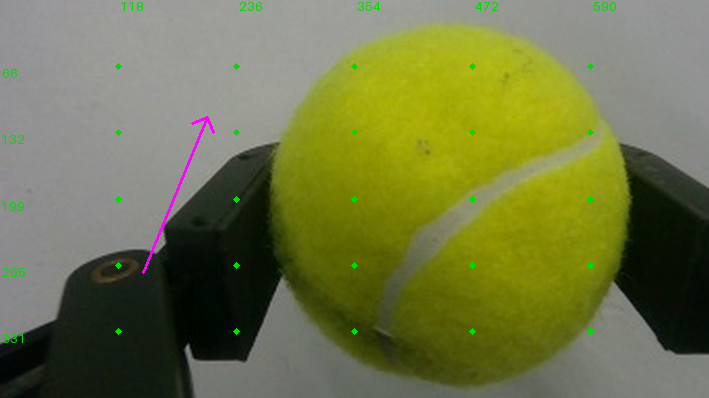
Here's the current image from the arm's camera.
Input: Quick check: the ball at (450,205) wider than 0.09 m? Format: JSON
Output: {"answer": false}
